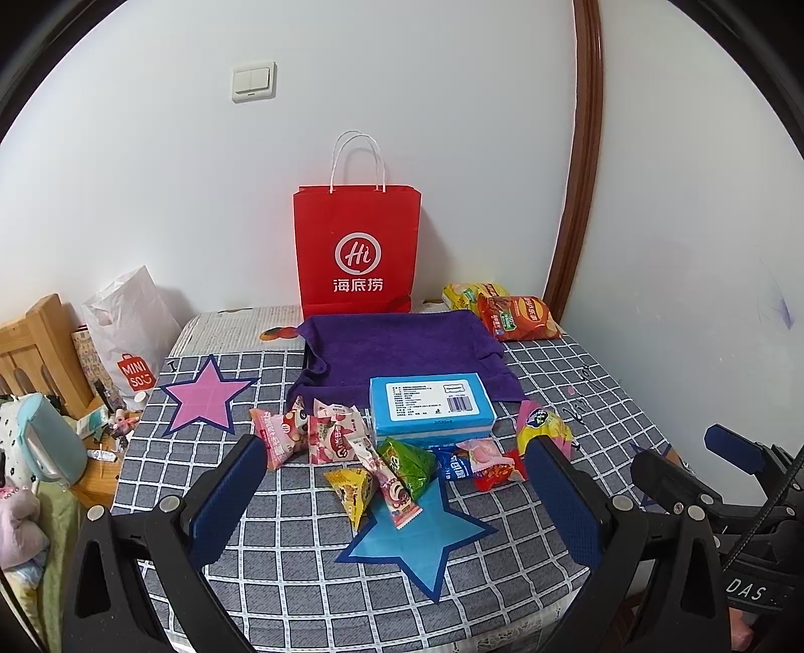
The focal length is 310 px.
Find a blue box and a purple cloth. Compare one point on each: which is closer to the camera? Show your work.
Blue box: at (442, 409), depth: about 38.1 cm
Purple cloth: at (353, 350), depth: about 55.9 cm
Comparison: 38.1 < 55.9
Closer to the camera: blue box
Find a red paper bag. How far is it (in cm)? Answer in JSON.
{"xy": [356, 234], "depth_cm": 52.1}
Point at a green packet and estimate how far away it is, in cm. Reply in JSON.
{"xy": [411, 463], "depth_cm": 32.9}
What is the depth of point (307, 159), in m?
0.52
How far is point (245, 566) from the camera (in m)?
0.23
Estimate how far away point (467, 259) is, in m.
0.74
